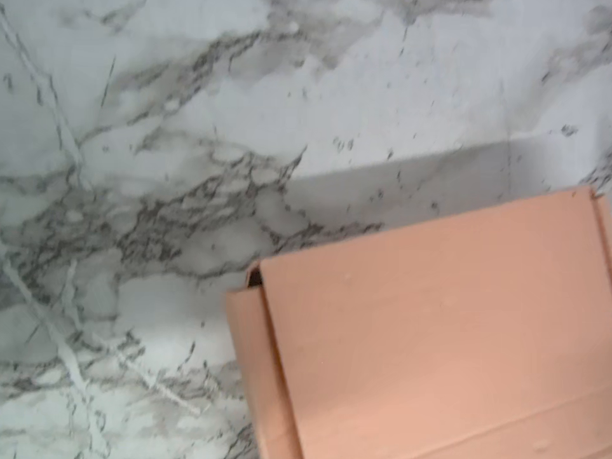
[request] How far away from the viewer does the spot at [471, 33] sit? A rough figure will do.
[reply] approximately 23cm
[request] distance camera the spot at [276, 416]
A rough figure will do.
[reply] approximately 14cm
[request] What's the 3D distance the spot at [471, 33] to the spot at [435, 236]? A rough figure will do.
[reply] approximately 12cm
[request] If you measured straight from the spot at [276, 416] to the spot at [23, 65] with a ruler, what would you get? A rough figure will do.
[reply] approximately 17cm
